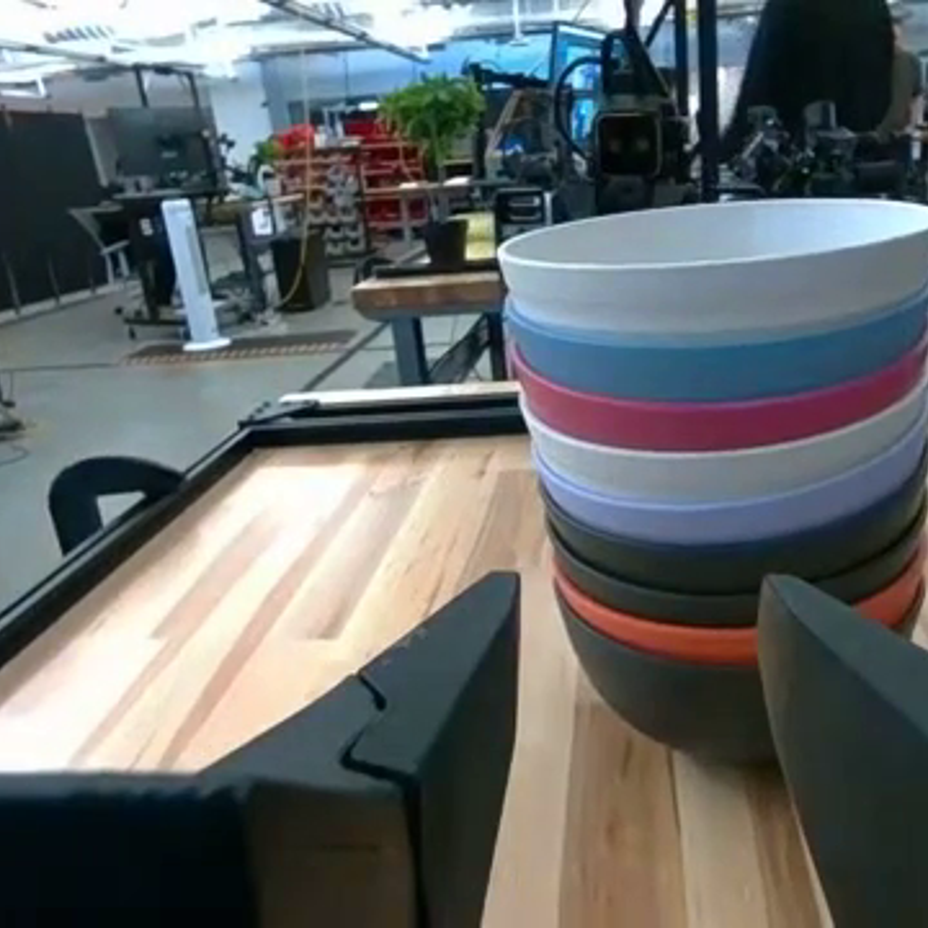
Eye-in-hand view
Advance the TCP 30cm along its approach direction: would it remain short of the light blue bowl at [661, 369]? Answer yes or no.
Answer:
no
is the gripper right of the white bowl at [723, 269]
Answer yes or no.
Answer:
no
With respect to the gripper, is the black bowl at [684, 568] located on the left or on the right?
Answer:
Right, I think.
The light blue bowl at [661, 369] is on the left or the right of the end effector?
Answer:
From what I can see, right.
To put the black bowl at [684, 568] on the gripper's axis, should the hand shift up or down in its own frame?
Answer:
The gripper should go down.
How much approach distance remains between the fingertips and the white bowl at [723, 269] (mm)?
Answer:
Looks like 140mm.
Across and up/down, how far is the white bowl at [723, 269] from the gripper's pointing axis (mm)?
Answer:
Go 29mm right and 29mm up.
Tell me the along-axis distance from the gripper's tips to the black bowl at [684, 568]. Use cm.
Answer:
About 15.0cm.
